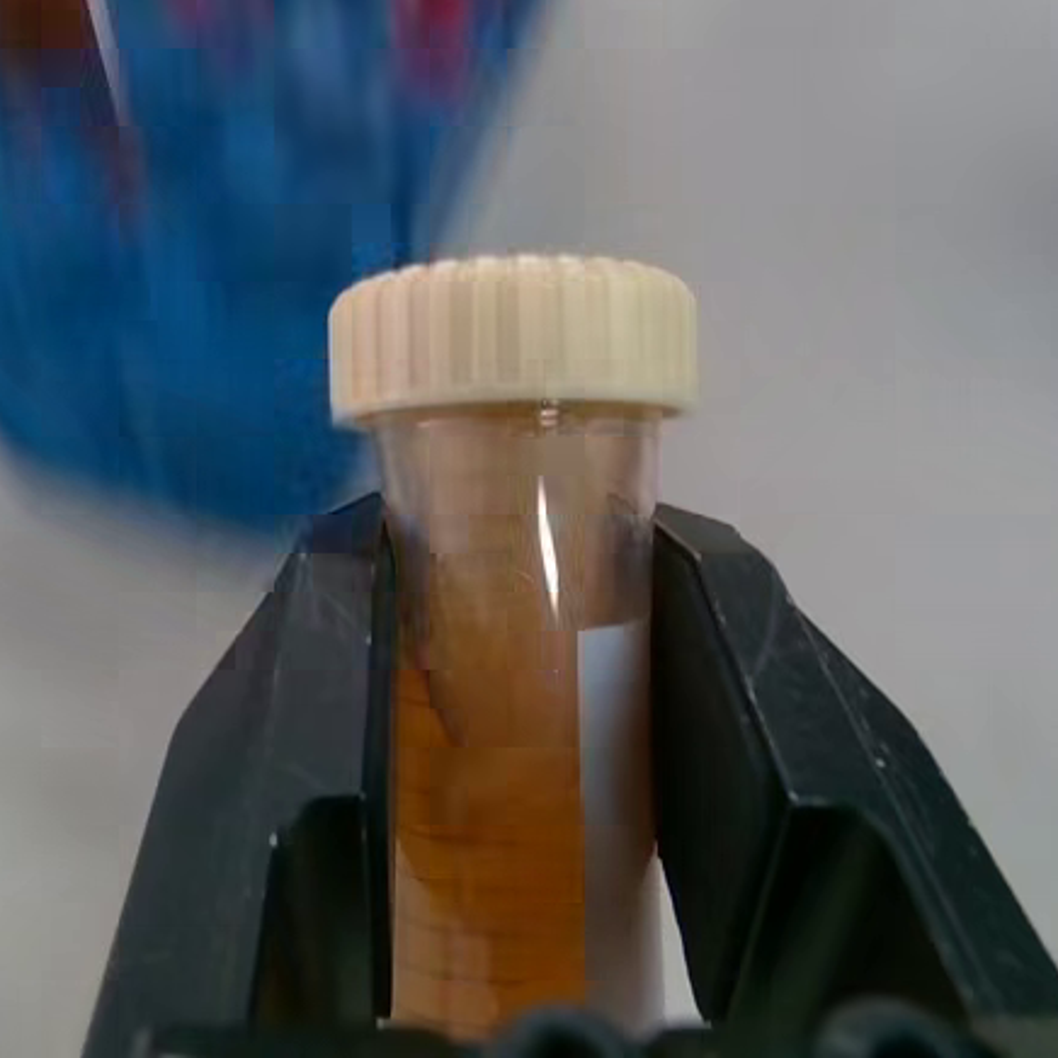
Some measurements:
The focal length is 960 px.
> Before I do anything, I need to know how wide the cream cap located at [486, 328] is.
1.2 cm.
